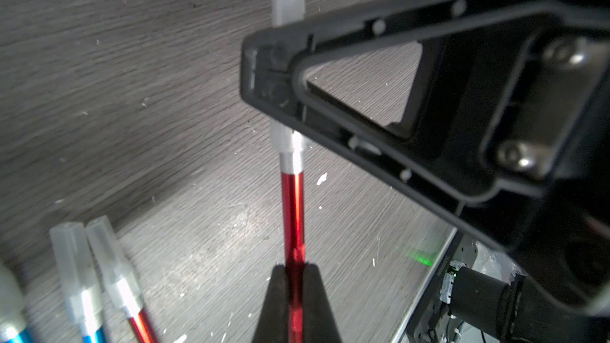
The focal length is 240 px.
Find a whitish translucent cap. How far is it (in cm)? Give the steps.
Location: (80, 288)
Opposite edges: (63, 223), (92, 332)
Span in pixels = √((92 - 63)² + (332 - 223)²) = 113 px
Physical span ≈ 4.9 cm
Depth = focal length · physical span / span in pixels = 240 · 4.9 / 113 = 10.4 cm
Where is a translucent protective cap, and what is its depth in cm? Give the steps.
Location: (121, 283)
Opposite edges: (92, 220), (136, 314)
Span in pixels = √((136 - 92)² + (314 - 220)²) = 104 px
Physical span ≈ 4.9 cm
Depth = focal length · physical span / span in pixels = 240 · 4.9 / 104 = 11.3 cm
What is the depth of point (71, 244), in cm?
10.0
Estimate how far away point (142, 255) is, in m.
0.126
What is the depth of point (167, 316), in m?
0.134
